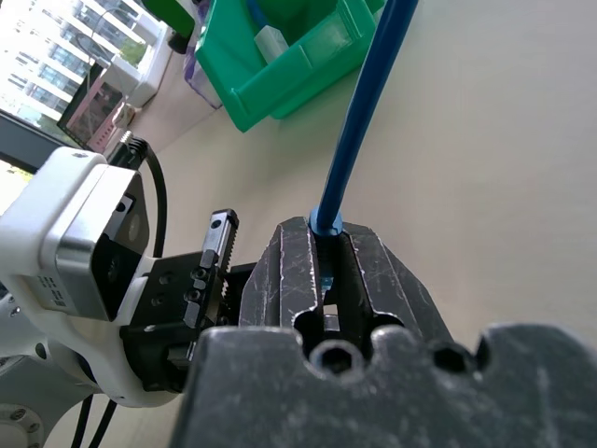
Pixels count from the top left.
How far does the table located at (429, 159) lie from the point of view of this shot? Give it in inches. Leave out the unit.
7.3
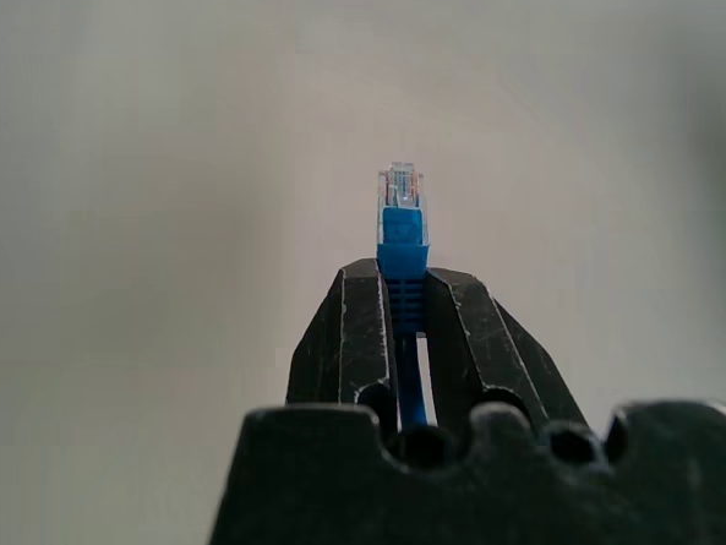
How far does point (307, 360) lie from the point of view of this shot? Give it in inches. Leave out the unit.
2.8
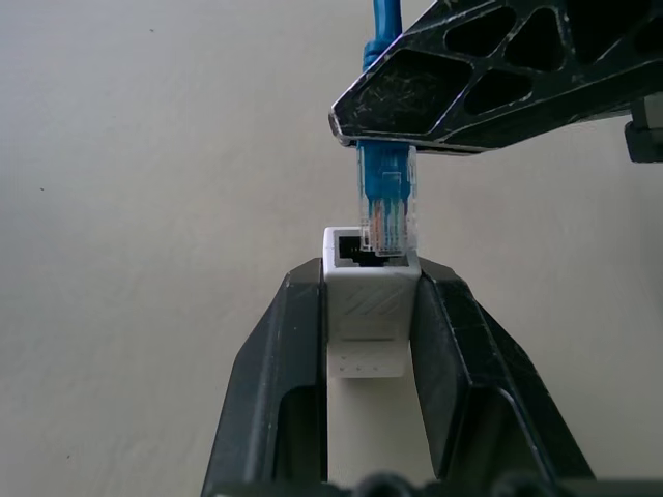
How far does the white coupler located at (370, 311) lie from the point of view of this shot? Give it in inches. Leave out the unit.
3.5
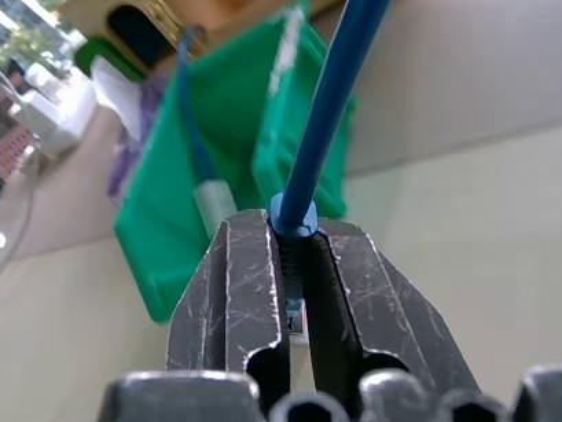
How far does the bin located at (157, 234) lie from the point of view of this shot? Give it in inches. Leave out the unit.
12.6
